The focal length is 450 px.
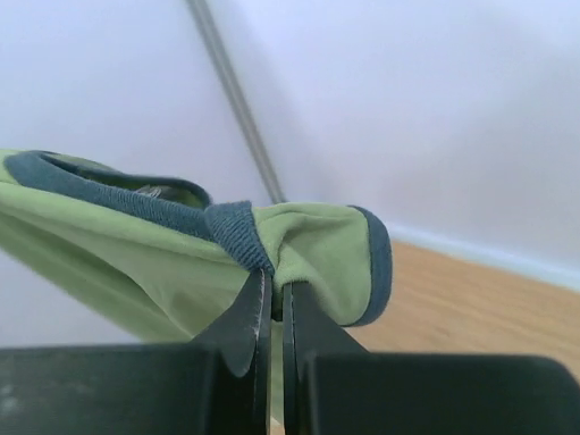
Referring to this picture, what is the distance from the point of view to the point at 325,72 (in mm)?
804

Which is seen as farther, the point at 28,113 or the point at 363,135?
the point at 363,135

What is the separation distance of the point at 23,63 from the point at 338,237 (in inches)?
29.34

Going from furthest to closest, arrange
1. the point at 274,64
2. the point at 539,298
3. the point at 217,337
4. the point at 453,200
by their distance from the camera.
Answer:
the point at 274,64
the point at 453,200
the point at 539,298
the point at 217,337

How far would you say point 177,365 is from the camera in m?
0.033

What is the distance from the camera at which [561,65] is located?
0.555 meters

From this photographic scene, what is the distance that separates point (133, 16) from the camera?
2.643 feet

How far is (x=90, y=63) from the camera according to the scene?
76.9cm

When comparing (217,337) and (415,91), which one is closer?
(217,337)

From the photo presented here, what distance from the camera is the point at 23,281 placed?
29.82 inches

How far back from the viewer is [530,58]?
57.3 centimetres

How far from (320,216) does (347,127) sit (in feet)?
2.428

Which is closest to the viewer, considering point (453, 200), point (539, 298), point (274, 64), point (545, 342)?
point (545, 342)

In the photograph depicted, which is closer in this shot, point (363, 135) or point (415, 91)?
point (415, 91)

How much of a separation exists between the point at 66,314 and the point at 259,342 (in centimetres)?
86.6

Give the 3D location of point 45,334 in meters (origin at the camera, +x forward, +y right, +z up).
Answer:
(0.805, -0.448, -0.215)

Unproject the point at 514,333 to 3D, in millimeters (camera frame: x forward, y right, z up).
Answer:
(701, 358, -184)

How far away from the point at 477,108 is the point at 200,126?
56.3 cm

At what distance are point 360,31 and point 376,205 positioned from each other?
36.9cm

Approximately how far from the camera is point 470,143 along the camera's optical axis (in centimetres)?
70.9

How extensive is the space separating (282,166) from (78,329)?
567 mm

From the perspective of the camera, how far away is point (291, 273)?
0.128m

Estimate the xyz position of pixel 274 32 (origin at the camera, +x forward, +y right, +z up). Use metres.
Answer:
(0.819, -0.029, 0.340)
